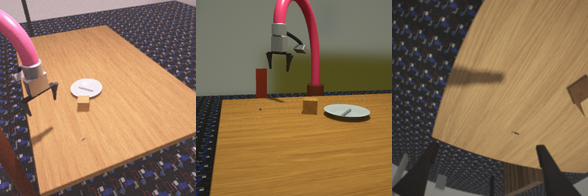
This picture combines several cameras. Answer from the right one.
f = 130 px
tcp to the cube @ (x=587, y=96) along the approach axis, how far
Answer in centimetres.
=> 8.0 centimetres
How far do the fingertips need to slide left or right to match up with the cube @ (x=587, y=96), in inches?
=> right: 6.3 inches
